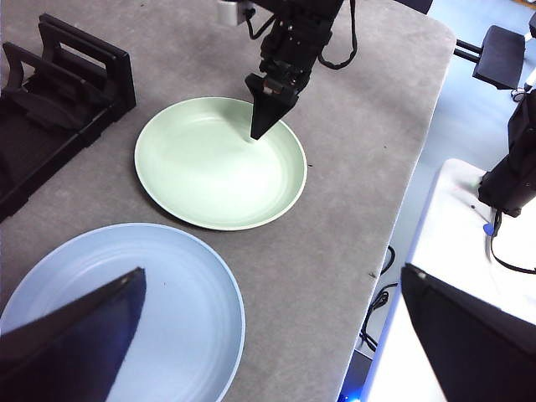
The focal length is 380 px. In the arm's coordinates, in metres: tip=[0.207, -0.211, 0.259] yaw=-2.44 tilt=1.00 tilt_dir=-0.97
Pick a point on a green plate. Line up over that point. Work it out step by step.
Green plate: pixel (210, 167)
Where the gripper would land: (232, 401)
Gap right in the image ≈ -0.042 m
Gap up in the image ≈ 0.250 m
Image right, in the arm's axes = (cos(yaw), sin(yaw)) = (cos(-2.44), sin(-2.44)) = (-0.764, -0.645)
Image up, in the arm's axes = (-sin(yaw), cos(yaw)) = (0.645, -0.764)
Move = gap right × image right + gap up × image up = -0.042 × (-0.764, -0.645) + 0.250 × (0.645, -0.764) = (0.193, -0.164) m
New position = tip + move = (0.207, -0.211) + (0.193, -0.164) = (0.400, -0.375) m
Distance to move = √(0.193² + (-0.164)²) = 0.253 m
Already lined up (within 0.02 m)? 0.253 ≥ 0.02, so no
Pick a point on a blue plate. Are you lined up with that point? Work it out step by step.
Blue plate: pixel (168, 311)
Where the gripper would land: (232, 401)
Gap right in the image ≈ -0.031 m
Gap up in the image ≈ -0.022 m, after correcting for the viewing angle (in raw pixels, the point is above the landing spot)
Image right, in the arm's axes = (cos(yaw), sin(yaw)) = (cos(-2.44), sin(-2.44)) = (-0.764, -0.645)
Image up, in the arm's axes = (-sin(yaw), cos(yaw)) = (0.645, -0.764)
Move = gap right × image right + gap up × image up = -0.031 × (-0.764, -0.645) + (-0.022) × (0.645, -0.764) = (0.009, 0.037) m
New position = tip + move = (0.207, -0.211) + (0.009, 0.037) = (0.216, -0.174) m
Distance to move = √(0.009² + 0.037²) = 0.038 m
Lined up (within 0.02 m)? 0.038 ≥ 0.02, so no
